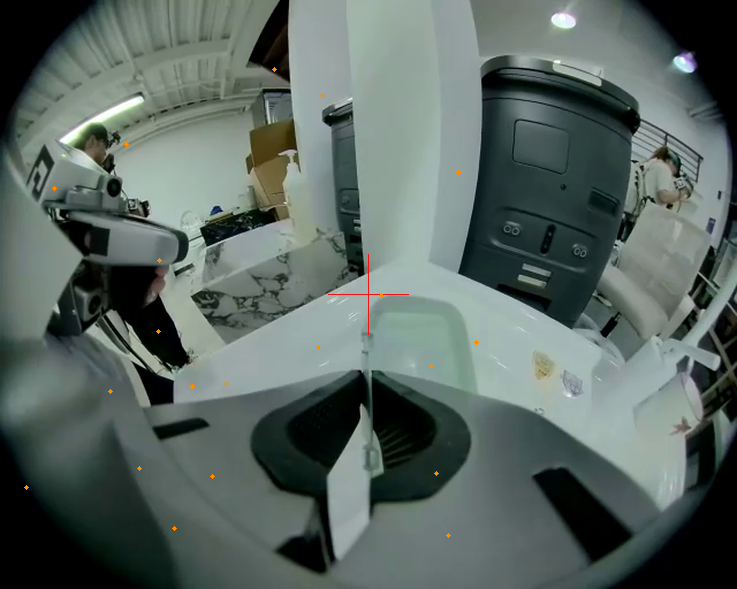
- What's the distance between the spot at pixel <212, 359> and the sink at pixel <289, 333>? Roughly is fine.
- 0.12 m
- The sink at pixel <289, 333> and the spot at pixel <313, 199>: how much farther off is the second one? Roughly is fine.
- 0.83 m
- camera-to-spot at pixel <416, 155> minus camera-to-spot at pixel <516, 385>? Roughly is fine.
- 0.10 m
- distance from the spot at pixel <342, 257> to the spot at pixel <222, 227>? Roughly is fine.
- 0.94 m
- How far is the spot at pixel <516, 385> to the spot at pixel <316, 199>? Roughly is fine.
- 1.28 m
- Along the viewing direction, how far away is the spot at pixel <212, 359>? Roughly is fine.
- 0.18 m
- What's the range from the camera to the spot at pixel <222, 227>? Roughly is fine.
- 0.89 m
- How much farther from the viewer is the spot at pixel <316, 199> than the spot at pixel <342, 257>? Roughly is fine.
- 0.49 m
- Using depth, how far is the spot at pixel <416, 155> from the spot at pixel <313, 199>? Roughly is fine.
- 0.98 m
